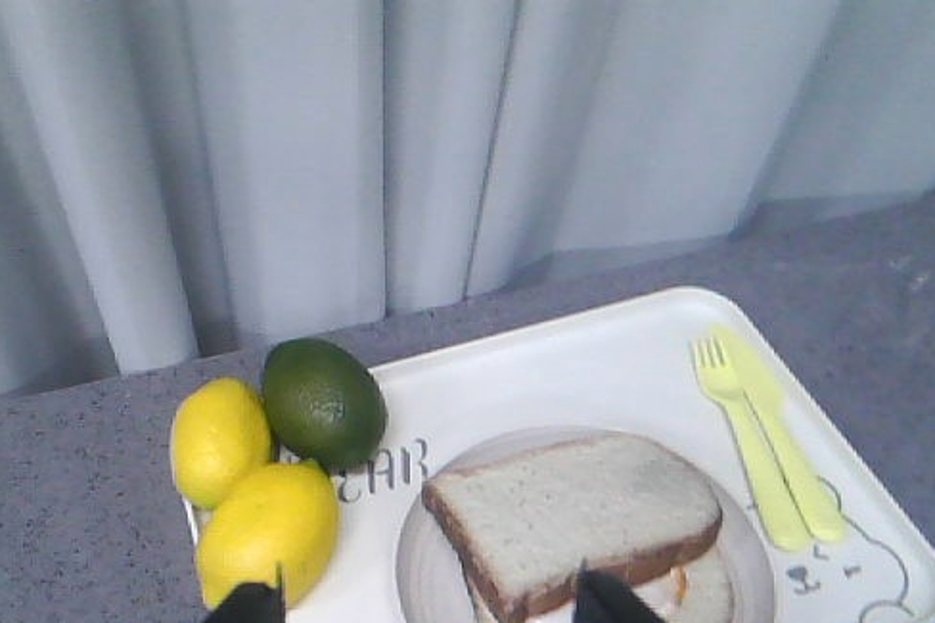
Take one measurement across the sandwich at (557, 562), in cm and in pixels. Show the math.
Real size ≈ 13.2 cm
Edge pixels: (469, 589), (720, 515)
Size in the image = √((720 − 469)² + (589 − 515)²) = 262 px
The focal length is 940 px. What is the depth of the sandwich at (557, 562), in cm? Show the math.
Distance = focal length × real size ÷ size in the image = 940 × 13.2 ÷ 262 = 47.4 cm
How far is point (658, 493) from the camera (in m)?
0.49
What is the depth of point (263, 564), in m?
0.46
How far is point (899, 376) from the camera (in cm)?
60.4
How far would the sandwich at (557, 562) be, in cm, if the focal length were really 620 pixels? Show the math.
Distance = focal length × real size ÷ size in the image = 620 × 13.2 ÷ 262 = 31.2 cm
